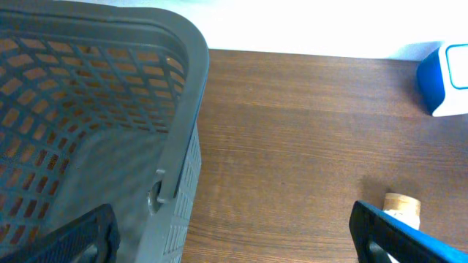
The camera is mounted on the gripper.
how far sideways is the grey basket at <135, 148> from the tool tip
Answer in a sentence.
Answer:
The horizontal offset in the image from the tool tip to the grey basket at <135, 148> is 19.3 centimeters left.
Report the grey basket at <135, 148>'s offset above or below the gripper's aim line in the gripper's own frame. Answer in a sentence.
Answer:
For the arm to point straight at the grey basket at <135, 148>, its up/down shift in the gripper's frame is 15.9 centimeters down.
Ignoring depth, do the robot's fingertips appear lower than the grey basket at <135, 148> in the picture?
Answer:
Yes.
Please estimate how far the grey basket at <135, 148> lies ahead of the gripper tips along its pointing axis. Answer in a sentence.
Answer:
The along-axis distance from the fingertips to the grey basket at <135, 148> works out to 32.8 centimeters.
